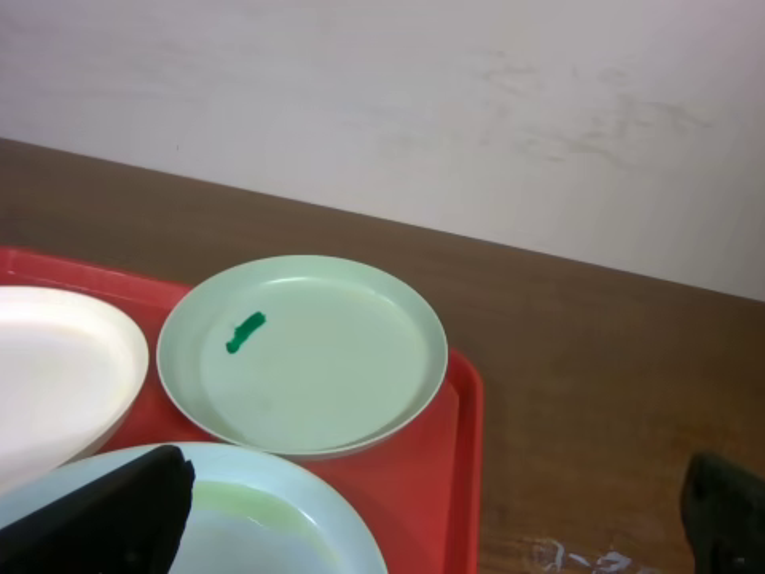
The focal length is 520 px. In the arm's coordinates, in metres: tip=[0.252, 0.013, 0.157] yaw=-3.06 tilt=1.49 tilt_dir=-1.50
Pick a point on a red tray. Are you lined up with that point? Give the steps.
Red tray: at (462, 463)
Spot straight below the gripper: below the picture
Offset right in the picture ≈ 0.044 m
Offset up in the picture ≈ 0.151 m
Picture right, in the arm's axes = (cos(yaw), sin(yaw)) = (cos(-3.06), sin(-3.06)) = (-0.997, -0.082)
Picture up, in the arm's axes = (-sin(yaw), cos(yaw)) = (0.082, -0.997)
Move = offset right × picture right + offset up × picture up = 0.044 × (-0.997, -0.082) + 0.151 × (0.082, -0.997) = (-0.031, -0.154) m
New position = tip + move = (0.252, 0.013) + (-0.031, -0.154) = (0.221, -0.141) m
Length of the move = √((-0.031)² + (-0.154)²) = 0.157 m
Lined up (within 0.02 m)? 0.157 ≥ 0.02, so no
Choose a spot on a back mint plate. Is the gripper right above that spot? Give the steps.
Back mint plate: at (303, 354)
Spot straight below the gripper: below the picture
Offset right in the picture ≈ -0.067 m
Offset up in the picture ≈ 0.226 m
Picture right, in the arm's axes = (cos(yaw), sin(yaw)) = (cos(-3.06), sin(-3.06)) = (-0.997, -0.082)
Picture up, in the arm's axes = (-sin(yaw), cos(yaw)) = (0.082, -0.997)
Move = offset right × picture right + offset up × picture up = -0.067 × (-0.997, -0.082) + 0.226 × (0.082, -0.997) = (0.085, -0.220) m
New position = tip + move = (0.252, 0.013) + (0.085, -0.220) = (0.337, -0.207) m
Length of the move = √(0.085² + (-0.220)²) = 0.236 m
Lined up (within 0.02 m)? 0.236 ≥ 0.02, so no
